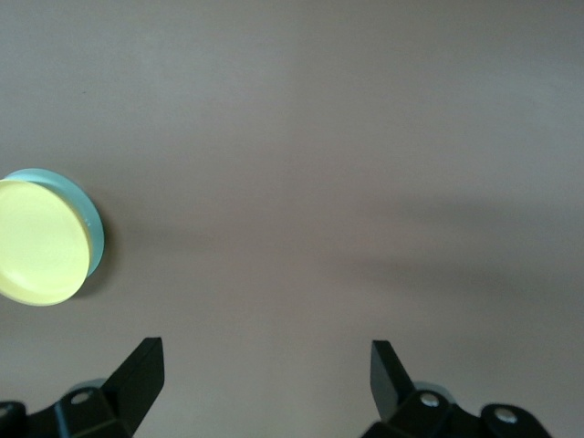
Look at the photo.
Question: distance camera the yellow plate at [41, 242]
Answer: Estimated at 50.9 cm.

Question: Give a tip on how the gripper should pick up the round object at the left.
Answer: Move left to bring it fully into view, then close the fingers gently around its sides.

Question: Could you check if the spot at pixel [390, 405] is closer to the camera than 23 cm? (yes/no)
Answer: yes

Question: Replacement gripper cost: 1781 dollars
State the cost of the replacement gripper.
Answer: 1781 dollars

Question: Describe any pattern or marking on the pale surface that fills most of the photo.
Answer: It has no printed pattern, just soft, blurry darker streaks and shading.

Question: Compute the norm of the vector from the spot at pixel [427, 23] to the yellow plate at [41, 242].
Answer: About 59.4 cm apart.

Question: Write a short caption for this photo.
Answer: A round yellow and light blue object sits on a plain grey surface, with two black gripper fingers at the bottom.

